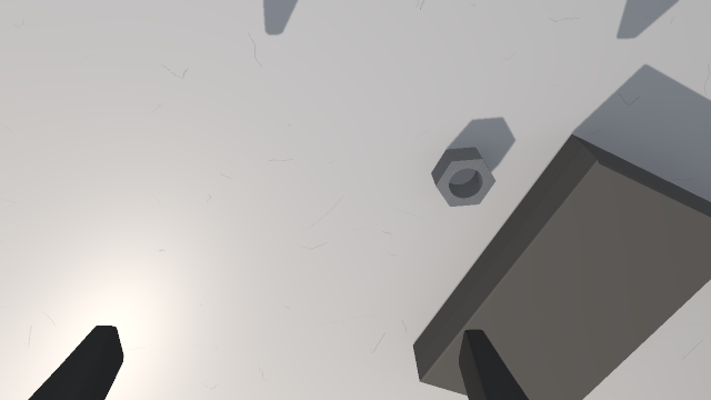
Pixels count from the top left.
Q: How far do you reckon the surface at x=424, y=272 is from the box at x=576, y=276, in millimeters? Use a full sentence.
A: The 3D distance between the surface at x=424, y=272 and the box at x=576, y=276 comes to 60 millimetres.
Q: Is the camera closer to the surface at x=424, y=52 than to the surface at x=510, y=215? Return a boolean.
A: True
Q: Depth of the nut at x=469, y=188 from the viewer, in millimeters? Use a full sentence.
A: The nut at x=469, y=188 appears at a camera distance of 194 millimetres.
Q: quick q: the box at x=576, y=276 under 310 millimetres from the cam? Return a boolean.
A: True
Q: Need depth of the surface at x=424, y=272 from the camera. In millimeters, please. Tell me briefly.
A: The depth at the surface at x=424, y=272 is 221 millimetres.
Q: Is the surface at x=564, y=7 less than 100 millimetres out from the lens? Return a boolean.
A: False
